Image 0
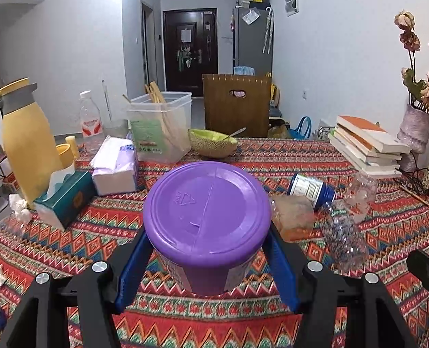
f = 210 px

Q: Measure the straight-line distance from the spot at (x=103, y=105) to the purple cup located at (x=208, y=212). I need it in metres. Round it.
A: 2.9
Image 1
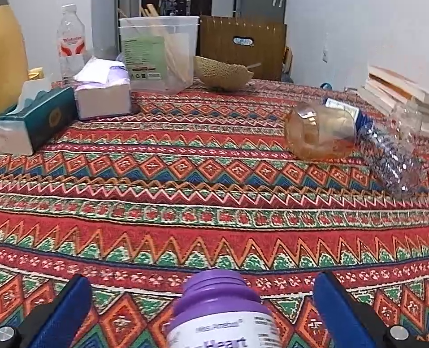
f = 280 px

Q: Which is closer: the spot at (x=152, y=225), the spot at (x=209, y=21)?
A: spot at (x=152, y=225)
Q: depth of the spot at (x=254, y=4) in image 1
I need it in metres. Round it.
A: 2.6
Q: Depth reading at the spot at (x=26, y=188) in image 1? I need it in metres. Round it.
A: 0.3
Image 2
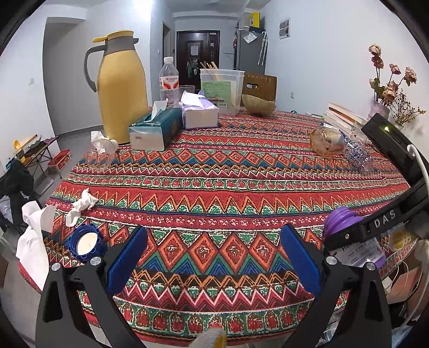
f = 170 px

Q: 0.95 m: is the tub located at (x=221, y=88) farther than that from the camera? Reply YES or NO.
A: NO
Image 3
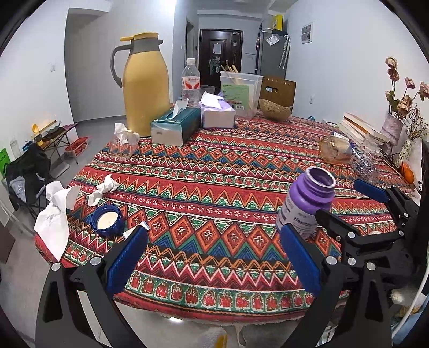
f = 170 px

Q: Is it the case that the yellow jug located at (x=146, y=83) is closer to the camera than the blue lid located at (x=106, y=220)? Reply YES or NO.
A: NO
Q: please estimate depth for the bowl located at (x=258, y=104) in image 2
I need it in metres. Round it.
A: 0.5
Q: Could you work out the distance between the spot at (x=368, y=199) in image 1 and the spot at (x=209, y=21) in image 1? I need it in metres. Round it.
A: 1.1
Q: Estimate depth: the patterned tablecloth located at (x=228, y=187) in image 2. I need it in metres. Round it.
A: 0.3
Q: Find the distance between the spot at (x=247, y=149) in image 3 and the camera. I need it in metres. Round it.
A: 0.4
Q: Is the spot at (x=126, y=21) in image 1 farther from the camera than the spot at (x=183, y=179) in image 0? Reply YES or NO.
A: YES
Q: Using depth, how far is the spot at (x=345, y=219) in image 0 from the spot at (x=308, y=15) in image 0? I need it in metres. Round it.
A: 1.9
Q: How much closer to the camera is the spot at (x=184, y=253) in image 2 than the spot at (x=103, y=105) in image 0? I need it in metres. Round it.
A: 2.3
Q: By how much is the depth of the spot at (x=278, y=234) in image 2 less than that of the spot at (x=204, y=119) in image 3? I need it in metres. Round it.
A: 0.3
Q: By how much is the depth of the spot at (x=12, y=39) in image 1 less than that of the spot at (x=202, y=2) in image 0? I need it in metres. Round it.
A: 3.1
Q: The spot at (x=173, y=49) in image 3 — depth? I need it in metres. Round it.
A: 2.0
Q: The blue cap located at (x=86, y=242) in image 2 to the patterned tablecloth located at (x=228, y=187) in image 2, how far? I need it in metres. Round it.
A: 0.2
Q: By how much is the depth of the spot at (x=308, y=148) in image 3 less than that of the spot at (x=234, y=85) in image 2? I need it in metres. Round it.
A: 0.1
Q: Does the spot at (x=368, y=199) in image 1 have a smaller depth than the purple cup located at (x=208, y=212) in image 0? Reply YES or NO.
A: NO
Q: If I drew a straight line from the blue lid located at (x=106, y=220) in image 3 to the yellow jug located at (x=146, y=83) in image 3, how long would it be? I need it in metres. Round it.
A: 0.3
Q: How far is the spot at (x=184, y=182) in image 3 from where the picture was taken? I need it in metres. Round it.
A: 0.3
